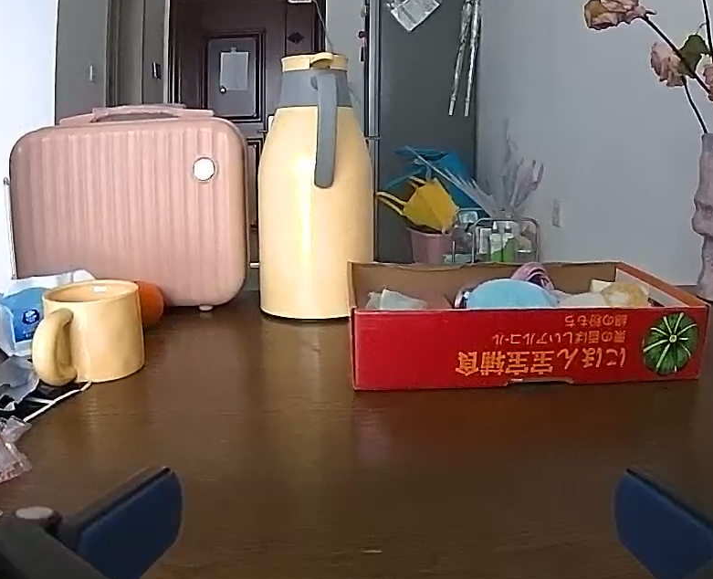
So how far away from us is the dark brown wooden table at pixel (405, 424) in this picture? The camera's distance to the dark brown wooden table at pixel (405, 424) comes out to 50.8 cm.
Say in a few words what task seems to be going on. Possibly picking up or tidying tabletop items
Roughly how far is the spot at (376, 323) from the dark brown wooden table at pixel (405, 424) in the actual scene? In the real scene, the spot at (376, 323) and the dark brown wooden table at pixel (405, 424) are separated by 9.2 cm, point to point.
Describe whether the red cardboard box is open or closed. The red cardboard box is open at the top, with items visible inside.
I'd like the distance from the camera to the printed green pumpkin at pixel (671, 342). The camera sees the printed green pumpkin at pixel (671, 342) at a depth of 56.9 cm.
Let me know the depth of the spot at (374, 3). The spot at (374, 3) is at a depth of 322.2 cm.
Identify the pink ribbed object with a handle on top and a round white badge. It is a small hard-shell suitcase or vanity case.
